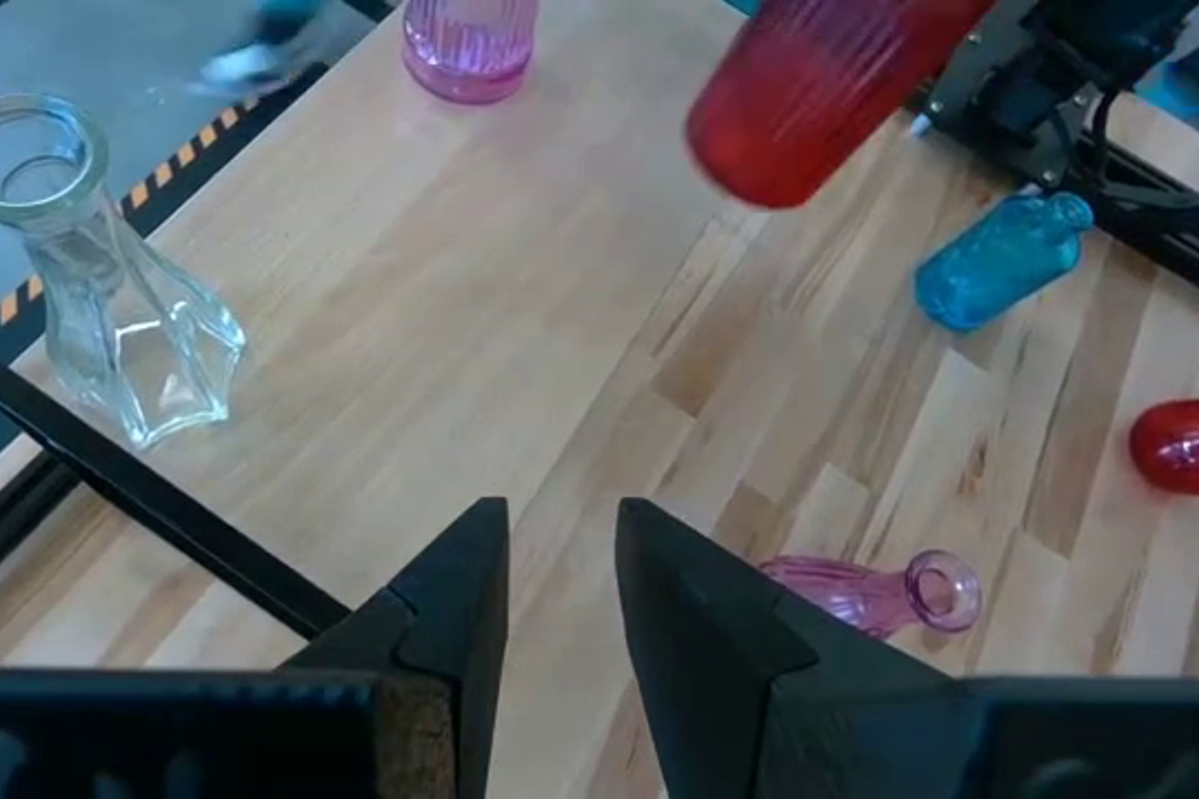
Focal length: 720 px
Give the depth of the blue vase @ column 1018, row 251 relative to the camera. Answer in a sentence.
The scene depth at the blue vase @ column 1018, row 251 is 479 mm.
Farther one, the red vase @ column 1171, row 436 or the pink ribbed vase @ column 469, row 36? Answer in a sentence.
Comparing the red vase @ column 1171, row 436 with the pink ribbed vase @ column 469, row 36, the object at greater depth is the red vase.
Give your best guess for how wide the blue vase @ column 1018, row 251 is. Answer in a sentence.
The blue vase @ column 1018, row 251 is approximately 61 mm in width.
